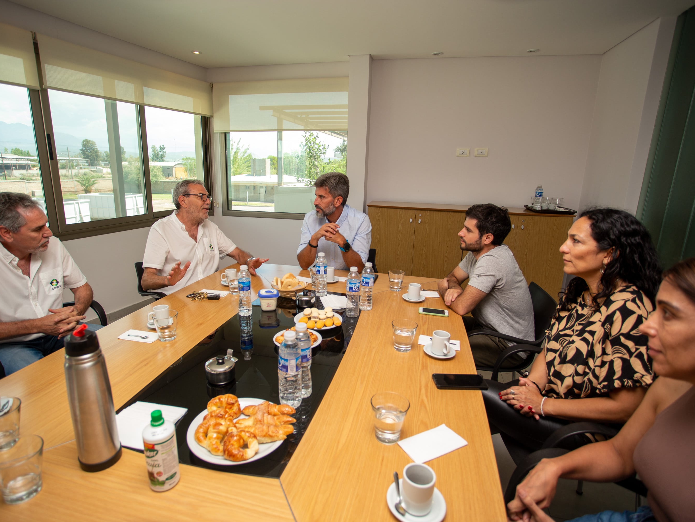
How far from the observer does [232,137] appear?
17.1 ft

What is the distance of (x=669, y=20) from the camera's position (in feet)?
10.3

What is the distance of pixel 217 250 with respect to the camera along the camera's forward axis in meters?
3.07

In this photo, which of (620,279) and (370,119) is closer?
(620,279)

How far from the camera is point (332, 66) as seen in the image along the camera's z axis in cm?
461

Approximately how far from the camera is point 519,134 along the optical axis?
4452 mm

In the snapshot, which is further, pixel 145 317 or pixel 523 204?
pixel 523 204

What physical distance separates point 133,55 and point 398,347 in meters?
4.40

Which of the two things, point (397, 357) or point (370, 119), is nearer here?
point (397, 357)

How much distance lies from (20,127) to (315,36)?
2822 millimetres

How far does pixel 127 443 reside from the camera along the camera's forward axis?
1.01 metres

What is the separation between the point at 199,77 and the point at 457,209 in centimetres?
386

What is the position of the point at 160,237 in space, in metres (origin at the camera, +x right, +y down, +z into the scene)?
(-1.41, -0.18, 2.69)

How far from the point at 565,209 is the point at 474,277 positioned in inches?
104

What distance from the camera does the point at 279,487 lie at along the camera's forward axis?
35.6 inches

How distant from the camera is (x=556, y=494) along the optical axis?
6.23 feet

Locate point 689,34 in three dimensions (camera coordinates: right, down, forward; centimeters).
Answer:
(270, -179, 297)

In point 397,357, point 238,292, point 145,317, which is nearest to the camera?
point 397,357

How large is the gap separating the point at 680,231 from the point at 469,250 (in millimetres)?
1761

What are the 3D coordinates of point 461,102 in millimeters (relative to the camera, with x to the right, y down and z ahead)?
(1384, -1933, 4490)

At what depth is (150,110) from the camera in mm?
4266

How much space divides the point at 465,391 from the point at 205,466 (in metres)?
0.91

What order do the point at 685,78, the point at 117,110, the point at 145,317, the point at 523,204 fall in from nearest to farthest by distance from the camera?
the point at 145,317, the point at 685,78, the point at 117,110, the point at 523,204
